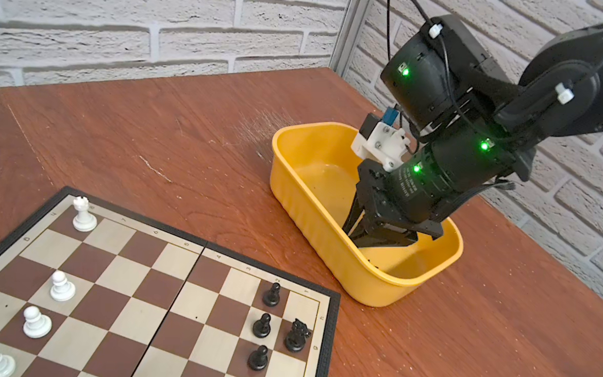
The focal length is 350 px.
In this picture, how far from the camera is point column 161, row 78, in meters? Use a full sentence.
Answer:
The distance from the camera to point column 161, row 78 is 0.585 meters.
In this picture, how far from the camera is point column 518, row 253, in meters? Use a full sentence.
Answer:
The distance from the camera to point column 518, row 253 is 0.544 meters.
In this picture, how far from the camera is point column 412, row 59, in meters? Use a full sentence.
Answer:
The distance from the camera to point column 412, row 59 is 0.290 meters.
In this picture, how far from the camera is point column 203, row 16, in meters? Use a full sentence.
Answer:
The distance from the camera to point column 203, row 16 is 0.594 meters.
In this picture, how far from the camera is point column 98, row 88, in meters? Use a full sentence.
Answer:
The distance from the camera to point column 98, row 88 is 0.517 meters.
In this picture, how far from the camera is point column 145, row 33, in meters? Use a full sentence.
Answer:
The distance from the camera to point column 145, row 33 is 0.549 meters.
